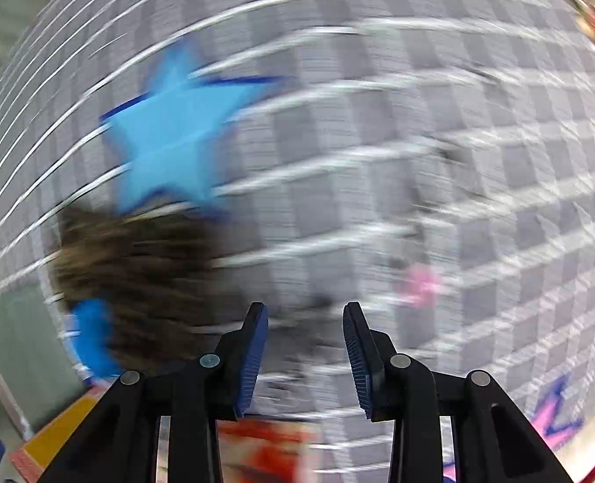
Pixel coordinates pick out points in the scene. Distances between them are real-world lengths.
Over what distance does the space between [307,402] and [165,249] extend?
11.2 centimetres

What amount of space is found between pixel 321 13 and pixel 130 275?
0.167 metres

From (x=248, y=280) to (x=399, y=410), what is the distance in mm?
86

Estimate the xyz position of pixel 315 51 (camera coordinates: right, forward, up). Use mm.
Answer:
(7, 99, 86)

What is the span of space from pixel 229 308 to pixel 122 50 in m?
0.177

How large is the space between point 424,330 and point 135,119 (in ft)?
0.615

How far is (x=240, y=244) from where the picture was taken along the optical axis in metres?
0.121

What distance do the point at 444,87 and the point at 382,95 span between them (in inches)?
1.18

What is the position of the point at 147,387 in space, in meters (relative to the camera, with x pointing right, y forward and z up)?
(-0.047, 0.066, -0.046)

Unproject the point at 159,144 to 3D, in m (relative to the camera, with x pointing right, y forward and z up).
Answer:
(-0.072, 0.121, 0.050)

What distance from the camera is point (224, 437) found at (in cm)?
14.5

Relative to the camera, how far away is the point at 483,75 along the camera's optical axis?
0.282 ft

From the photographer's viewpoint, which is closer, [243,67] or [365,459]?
[243,67]

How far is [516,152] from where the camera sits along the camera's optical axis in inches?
3.54

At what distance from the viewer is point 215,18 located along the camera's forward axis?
103 mm

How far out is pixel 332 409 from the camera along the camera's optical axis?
0.129m

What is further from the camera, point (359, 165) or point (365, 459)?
point (365, 459)

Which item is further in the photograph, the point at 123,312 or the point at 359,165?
the point at 123,312

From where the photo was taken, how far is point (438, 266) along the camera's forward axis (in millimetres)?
106

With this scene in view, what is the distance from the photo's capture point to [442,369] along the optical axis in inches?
4.47

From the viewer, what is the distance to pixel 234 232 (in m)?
0.121
